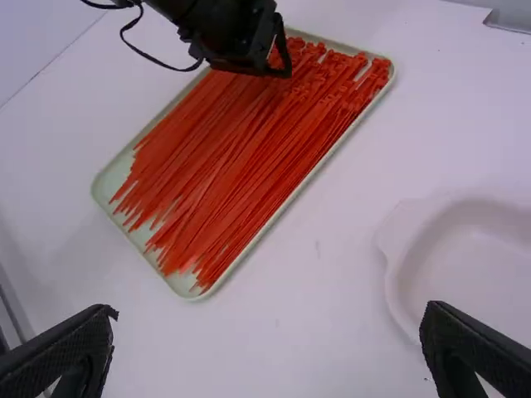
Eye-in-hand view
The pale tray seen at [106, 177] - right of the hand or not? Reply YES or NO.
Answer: NO
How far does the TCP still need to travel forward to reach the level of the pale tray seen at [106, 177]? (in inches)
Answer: 14.1
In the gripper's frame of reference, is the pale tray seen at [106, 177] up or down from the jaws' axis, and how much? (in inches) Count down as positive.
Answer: 3.7
